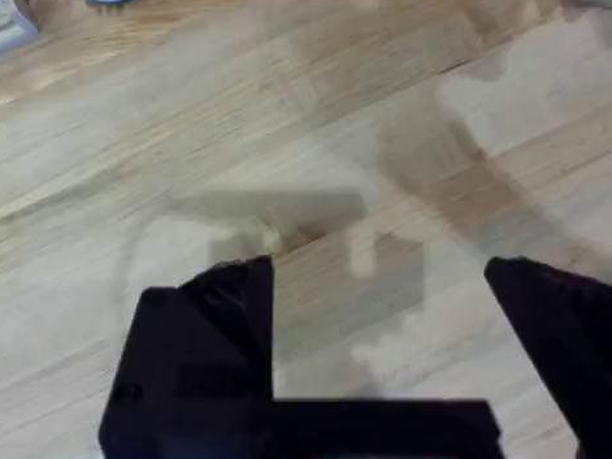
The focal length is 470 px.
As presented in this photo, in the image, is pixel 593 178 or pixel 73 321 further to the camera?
pixel 593 178

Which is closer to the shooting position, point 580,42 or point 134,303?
point 134,303

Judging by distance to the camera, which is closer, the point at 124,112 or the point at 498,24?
the point at 124,112

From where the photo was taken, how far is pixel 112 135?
418 millimetres

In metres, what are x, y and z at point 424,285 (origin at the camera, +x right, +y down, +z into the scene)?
(0.107, 0.051, 0.440)

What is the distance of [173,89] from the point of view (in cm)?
42.5

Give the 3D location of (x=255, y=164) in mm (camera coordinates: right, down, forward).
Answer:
(-46, -59, 430)

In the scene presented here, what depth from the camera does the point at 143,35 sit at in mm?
424

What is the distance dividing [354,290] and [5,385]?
321mm

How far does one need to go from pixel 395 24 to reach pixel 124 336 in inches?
14.87

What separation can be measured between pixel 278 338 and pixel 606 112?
0.370 metres

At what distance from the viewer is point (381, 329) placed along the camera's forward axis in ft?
1.428

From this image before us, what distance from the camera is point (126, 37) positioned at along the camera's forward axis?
422 millimetres

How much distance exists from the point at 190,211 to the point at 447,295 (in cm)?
24.7

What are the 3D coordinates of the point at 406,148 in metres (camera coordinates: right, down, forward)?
(0.091, -0.074, 0.444)

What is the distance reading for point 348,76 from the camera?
17.36 inches

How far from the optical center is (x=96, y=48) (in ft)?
1.375

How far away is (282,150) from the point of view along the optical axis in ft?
1.419

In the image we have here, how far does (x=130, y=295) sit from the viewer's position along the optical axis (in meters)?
0.414

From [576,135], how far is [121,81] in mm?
422

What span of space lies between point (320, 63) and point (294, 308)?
0.226 m
